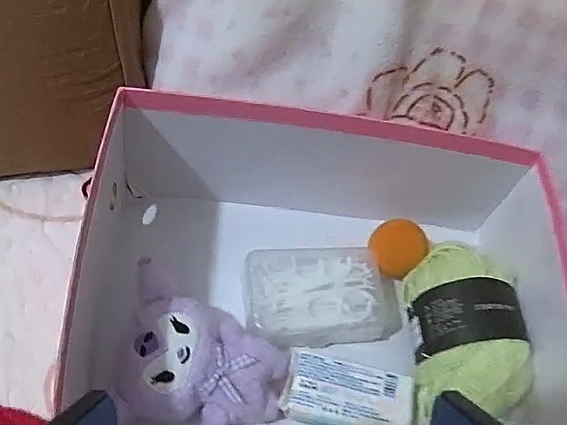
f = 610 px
Query: Would the orange ball appear on the right or left if this photo were shown unmirrored?
Result: right
Query: Which way would a fan aimed from the purple plush toy at the orange ball push the air, left or right as seen by the camera?
Result: right
Query: If a hook dragged the green yarn skein horizontally until it reached the nearer side edge of the picture, would it move left or right?
Result: right
Query: To give the white labelled packet seen at [351, 404] more sideways clearance from the purple plush toy, which way should the white labelled packet seen at [351, 404] be slid in the image, left or right?
Result: right
Query: Were the green yarn skein exchanged with an item placed at the very middle of the picture, in which direction, right or left, would the green yarn skein be carried?
Result: left
Query: Which of the green yarn skein or the orange ball would a wiper moving downward from the image's top border reach sooner?
Result: the orange ball
